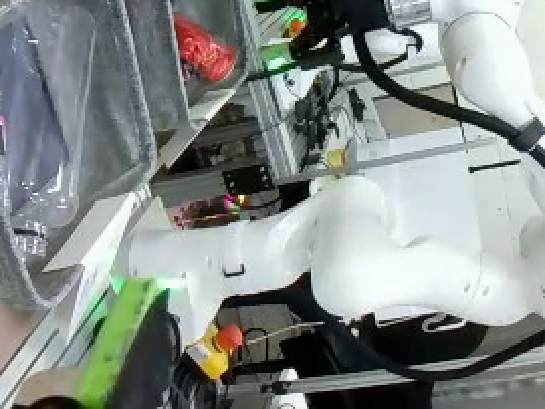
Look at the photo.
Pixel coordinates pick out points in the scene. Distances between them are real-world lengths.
How far from the spot at pixel (x=152, y=345) is the spot at pixel (x=356, y=93)?
around 299.7 cm
Checking: how far is the spot at pixel (x=235, y=254) from my camera right now?
around 107.7 cm
Distance of the spot at pixel (x=356, y=93) from the lens?
around 306.6 cm
How far does the camera sit from the spot at pixel (x=101, y=194)?
around 72.5 cm
depth check: the spot at pixel (x=283, y=178) beyond the spot at pixel (x=152, y=345)?
yes
Figure out whether the spot at pixel (x=13, y=216) or the spot at pixel (x=237, y=51) is nearer the camera.
the spot at pixel (x=13, y=216)
